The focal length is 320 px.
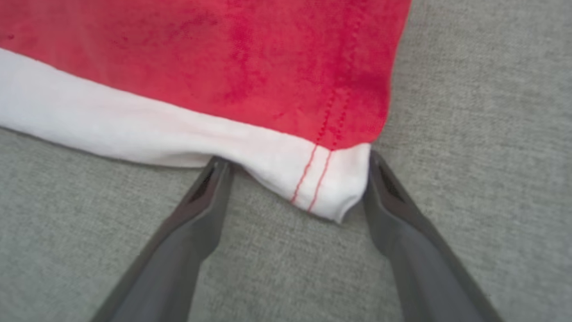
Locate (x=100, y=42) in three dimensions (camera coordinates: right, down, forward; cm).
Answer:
(-6.7, -4.2, 10.9)

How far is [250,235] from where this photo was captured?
0.319ft

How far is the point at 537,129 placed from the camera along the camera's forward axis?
0.092 metres

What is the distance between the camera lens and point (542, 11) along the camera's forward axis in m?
0.108

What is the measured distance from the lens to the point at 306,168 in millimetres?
93

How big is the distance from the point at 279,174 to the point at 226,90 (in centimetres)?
3.6

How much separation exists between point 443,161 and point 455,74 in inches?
1.27

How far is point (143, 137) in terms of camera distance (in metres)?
0.110

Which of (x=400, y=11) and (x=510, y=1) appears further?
(x=510, y=1)

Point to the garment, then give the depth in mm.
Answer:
(227, 22), 100 mm

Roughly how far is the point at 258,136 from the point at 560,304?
0.090 meters

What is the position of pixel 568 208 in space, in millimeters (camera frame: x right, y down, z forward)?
(75, 13, 83)

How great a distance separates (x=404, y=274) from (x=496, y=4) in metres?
0.106

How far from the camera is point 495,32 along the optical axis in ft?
0.353

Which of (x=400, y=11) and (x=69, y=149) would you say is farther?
(x=69, y=149)

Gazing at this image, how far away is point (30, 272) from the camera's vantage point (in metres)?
0.109

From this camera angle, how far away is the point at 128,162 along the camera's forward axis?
0.117 meters
